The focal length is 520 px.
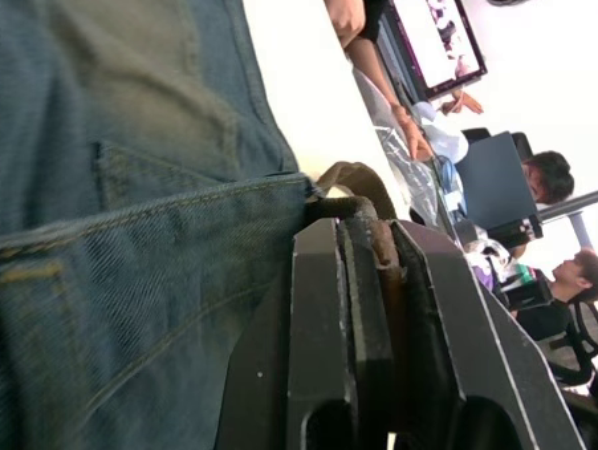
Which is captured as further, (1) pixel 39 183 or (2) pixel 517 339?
(1) pixel 39 183

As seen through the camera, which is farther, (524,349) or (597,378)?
(597,378)

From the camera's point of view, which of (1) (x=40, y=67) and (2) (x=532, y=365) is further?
(1) (x=40, y=67)

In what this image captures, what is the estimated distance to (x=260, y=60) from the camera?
43.9cm

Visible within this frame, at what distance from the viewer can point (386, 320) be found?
7.0 centimetres

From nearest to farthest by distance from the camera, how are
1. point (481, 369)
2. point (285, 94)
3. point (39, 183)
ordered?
1. point (481, 369)
2. point (39, 183)
3. point (285, 94)

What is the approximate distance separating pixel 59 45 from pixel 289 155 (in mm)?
201

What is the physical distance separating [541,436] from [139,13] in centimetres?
29.1

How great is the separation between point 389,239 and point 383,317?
0.02m

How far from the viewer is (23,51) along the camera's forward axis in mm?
182

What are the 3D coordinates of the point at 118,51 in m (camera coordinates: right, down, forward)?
(-0.081, -0.078, 0.241)

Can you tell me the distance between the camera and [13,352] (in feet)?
0.31

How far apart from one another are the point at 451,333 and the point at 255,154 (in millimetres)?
286

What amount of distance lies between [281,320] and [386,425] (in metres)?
0.02

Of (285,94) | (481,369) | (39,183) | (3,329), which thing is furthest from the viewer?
(285,94)

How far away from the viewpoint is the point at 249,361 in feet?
0.21

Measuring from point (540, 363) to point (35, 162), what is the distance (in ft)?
0.52

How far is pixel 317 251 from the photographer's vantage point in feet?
0.25

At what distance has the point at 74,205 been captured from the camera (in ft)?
0.59

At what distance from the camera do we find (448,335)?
62mm

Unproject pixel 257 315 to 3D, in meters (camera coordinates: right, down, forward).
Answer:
(-0.005, 0.012, 0.070)

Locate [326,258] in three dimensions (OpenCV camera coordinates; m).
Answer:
(0.004, 0.005, 0.075)

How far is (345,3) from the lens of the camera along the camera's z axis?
844 millimetres
